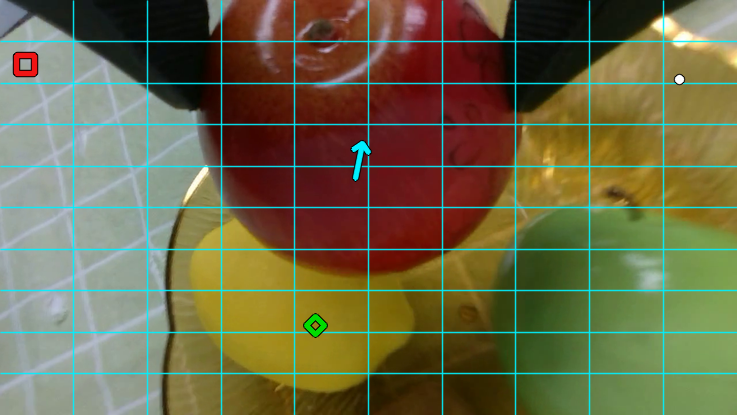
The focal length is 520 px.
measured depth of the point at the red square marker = 33.6 centimetres
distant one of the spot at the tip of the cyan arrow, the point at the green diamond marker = the point at the green diamond marker
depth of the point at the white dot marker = 19.4 centimetres
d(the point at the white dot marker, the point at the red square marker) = 36.7 centimetres
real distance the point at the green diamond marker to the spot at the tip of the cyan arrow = 9.8 centimetres
